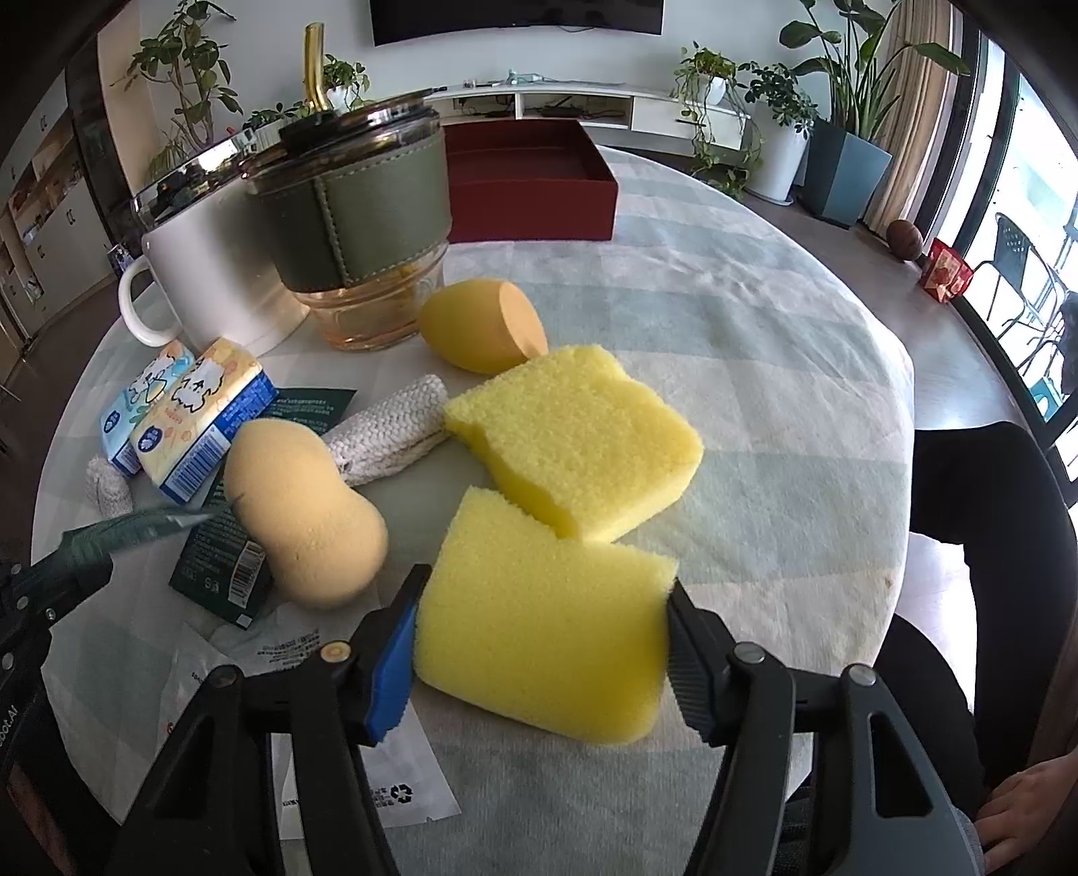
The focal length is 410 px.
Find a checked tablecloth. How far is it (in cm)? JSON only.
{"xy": [774, 351], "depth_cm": 18.1}
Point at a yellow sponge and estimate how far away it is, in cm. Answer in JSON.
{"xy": [539, 627], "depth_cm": 9.3}
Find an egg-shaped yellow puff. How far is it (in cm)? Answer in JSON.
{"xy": [482, 323], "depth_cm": 14.2}
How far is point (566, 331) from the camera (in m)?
0.183
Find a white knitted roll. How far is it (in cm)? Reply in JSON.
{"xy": [398, 428], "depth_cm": 13.3}
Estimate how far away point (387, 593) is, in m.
0.119
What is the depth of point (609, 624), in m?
0.093
